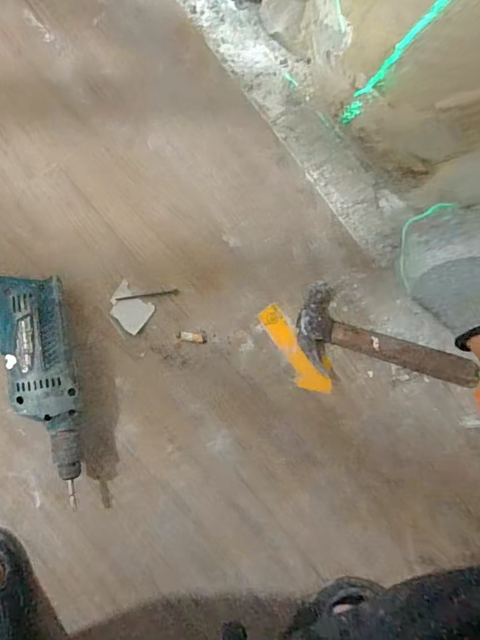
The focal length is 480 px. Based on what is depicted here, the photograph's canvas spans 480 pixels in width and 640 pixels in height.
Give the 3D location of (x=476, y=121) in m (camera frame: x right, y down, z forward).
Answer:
(0.211, -0.187, 0.485)

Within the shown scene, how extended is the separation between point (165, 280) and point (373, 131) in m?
0.29

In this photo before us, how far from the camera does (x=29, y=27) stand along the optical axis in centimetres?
52.2

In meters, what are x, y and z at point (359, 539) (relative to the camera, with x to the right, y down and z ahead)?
(0.129, 0.254, 0.612)

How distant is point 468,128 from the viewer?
0.50 metres

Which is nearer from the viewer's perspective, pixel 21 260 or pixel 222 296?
pixel 21 260

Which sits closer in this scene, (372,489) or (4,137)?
(4,137)

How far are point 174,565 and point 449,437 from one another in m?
0.36

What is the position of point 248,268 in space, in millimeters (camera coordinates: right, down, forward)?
(4, -65, 587)

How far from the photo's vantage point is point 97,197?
54.0 centimetres

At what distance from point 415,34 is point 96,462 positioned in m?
0.53

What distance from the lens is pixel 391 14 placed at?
0.46 m

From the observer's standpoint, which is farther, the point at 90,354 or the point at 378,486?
the point at 378,486

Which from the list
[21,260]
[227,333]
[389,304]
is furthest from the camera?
[389,304]

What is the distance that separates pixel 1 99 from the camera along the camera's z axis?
51.1cm

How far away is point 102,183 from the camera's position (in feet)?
1.78

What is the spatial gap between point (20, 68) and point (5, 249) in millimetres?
222

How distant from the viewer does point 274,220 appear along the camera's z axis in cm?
59.4

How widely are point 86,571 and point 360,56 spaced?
0.63 meters

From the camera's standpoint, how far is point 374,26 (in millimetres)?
487

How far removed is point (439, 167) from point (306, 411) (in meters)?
0.31

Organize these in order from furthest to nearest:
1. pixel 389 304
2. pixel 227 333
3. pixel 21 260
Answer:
pixel 389 304 > pixel 227 333 > pixel 21 260

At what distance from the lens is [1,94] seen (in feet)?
1.68
